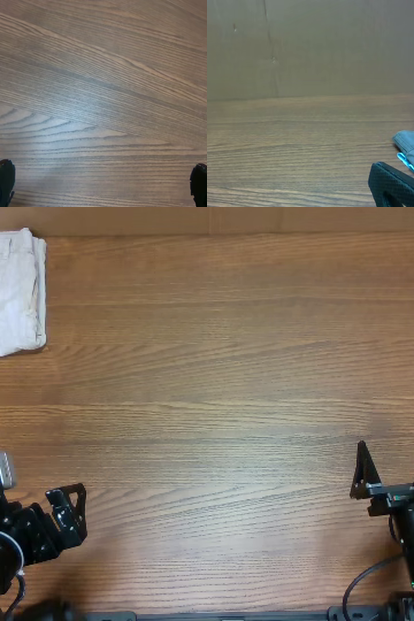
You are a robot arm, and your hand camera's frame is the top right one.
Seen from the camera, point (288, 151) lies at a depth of 39 centimeters.
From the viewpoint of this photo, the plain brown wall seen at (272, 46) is 56 centimeters away.
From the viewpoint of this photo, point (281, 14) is 52 centimeters away.
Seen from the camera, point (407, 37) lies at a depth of 56 centimeters.
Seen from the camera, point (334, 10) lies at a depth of 52 centimeters.
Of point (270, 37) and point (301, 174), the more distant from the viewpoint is point (270, 37).
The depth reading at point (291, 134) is 44 centimeters.
